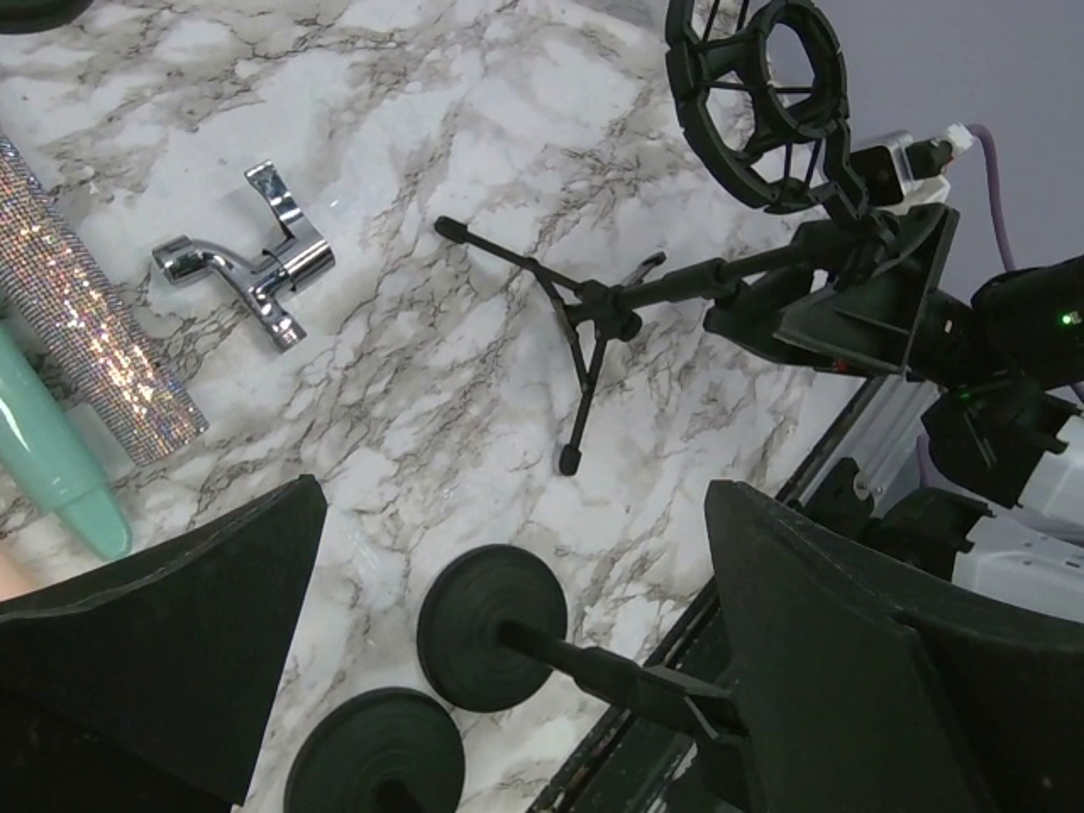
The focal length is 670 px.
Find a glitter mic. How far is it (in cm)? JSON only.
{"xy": [51, 278], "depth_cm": 29.6}
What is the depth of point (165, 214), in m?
0.355
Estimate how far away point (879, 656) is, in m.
0.074
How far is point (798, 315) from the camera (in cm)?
35.0
